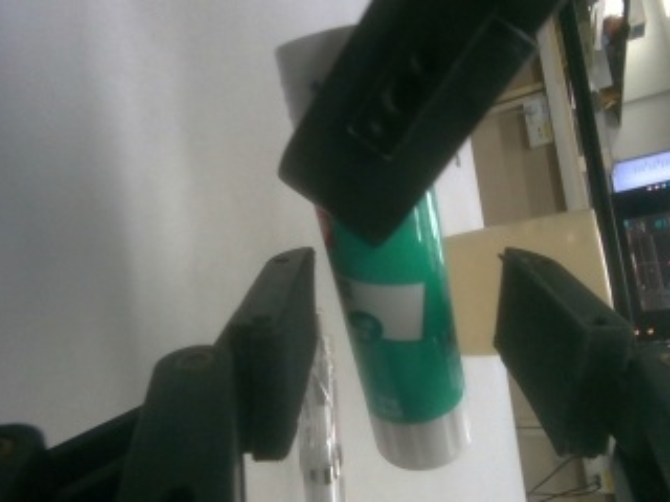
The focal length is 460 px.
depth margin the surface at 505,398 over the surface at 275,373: 38.8 cm
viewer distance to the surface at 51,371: 10.7 cm
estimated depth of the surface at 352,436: 20.7 cm
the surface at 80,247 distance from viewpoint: 11.7 cm
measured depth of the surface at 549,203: 129.7 cm
